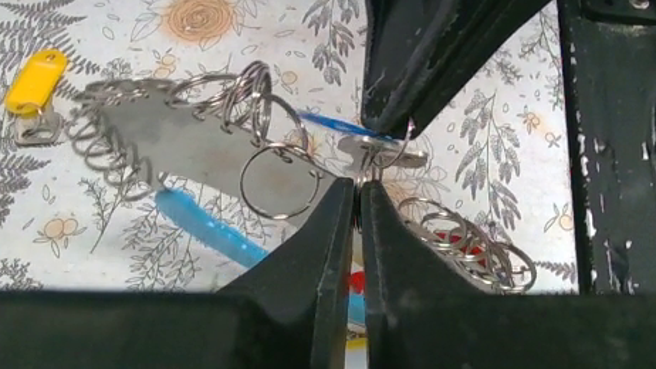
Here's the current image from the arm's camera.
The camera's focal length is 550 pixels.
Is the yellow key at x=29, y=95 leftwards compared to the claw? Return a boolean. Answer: True
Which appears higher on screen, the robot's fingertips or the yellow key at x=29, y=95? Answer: The yellow key at x=29, y=95.
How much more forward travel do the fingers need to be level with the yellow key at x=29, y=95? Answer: 13.0 cm forward.
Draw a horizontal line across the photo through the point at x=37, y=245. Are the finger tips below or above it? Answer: Above.
